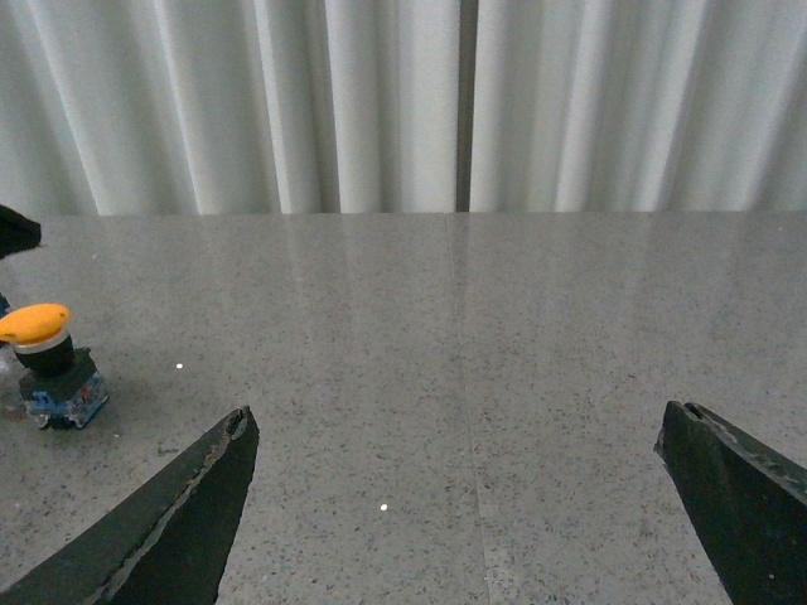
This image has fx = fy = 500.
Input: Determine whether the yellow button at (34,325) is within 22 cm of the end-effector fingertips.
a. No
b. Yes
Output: a
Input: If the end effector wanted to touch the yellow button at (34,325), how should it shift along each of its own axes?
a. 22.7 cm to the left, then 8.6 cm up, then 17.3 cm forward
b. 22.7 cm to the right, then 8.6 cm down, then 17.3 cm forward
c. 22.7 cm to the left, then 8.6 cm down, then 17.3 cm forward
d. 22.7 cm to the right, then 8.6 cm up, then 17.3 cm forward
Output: c
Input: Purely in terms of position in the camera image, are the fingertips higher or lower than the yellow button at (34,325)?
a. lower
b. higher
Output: a
